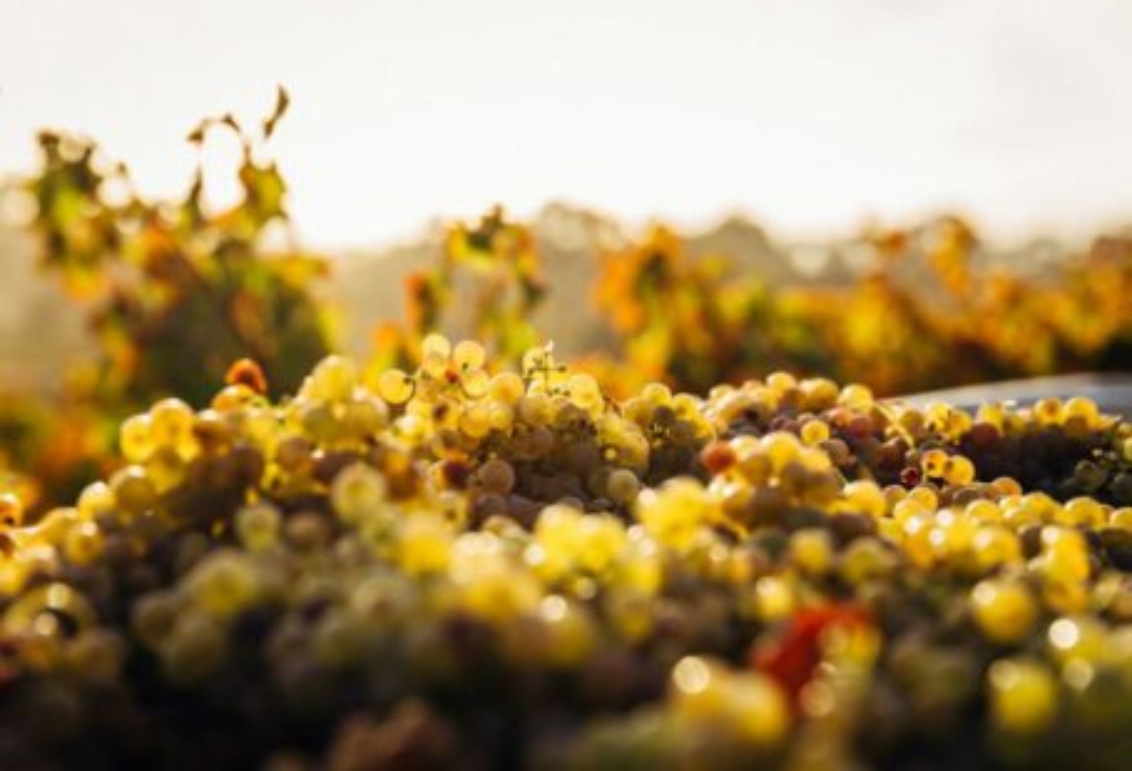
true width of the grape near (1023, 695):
0.016 m.
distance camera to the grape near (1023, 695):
0.411 m.
